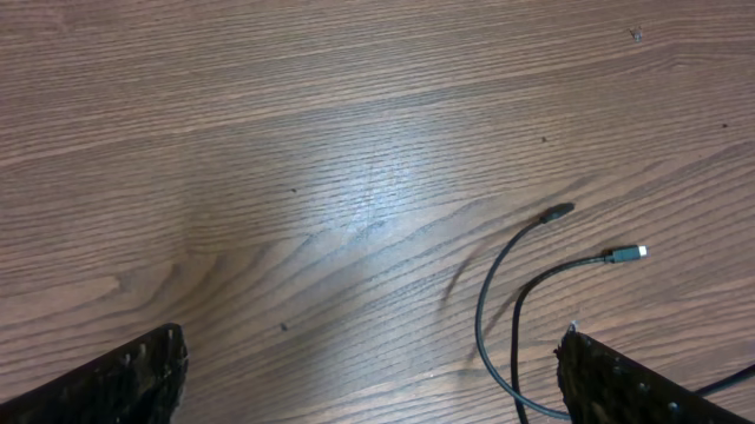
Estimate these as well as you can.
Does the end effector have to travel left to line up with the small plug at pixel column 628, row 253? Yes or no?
No.
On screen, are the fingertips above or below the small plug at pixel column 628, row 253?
Below.
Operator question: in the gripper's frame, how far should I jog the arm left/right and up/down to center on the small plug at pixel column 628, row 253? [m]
right by 0.211; down by 0.101
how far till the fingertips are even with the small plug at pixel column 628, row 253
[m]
0.204
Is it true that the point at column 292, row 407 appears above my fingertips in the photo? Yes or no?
No.
